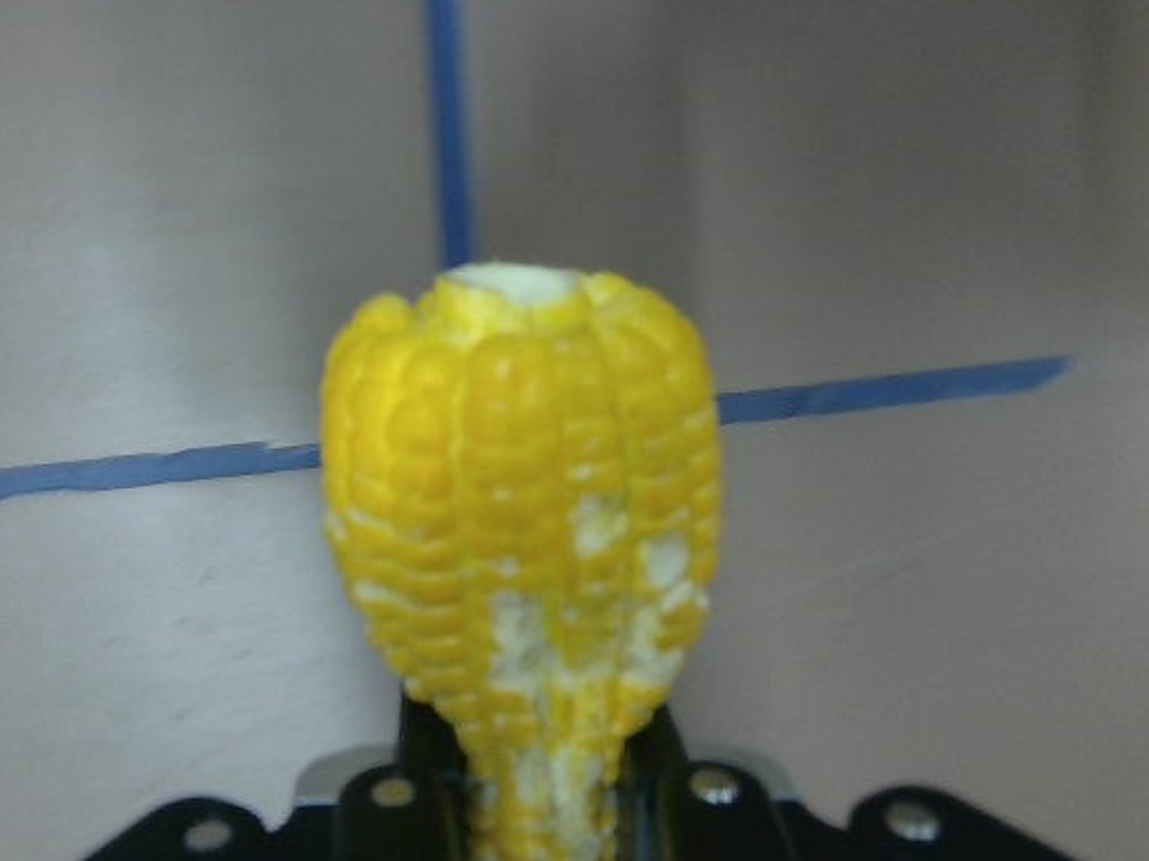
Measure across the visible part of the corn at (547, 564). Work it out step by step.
Physical size ≈ 5.2 cm
Endpoints: (340, 564), (715, 564)
Size in the image = 715 - 340 = 375 px
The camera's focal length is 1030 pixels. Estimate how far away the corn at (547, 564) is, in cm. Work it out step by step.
Depth = focal length × physical size / size in the image = 1030 × 5.2 / 375 = 14.3 cm
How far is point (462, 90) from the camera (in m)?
0.319
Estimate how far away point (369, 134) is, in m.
0.320
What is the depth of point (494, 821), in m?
0.142
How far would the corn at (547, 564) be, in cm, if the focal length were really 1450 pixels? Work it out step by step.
Depth = focal length × physical size / size in the image = 1450 × 5.2 / 375 = 20.1 cm
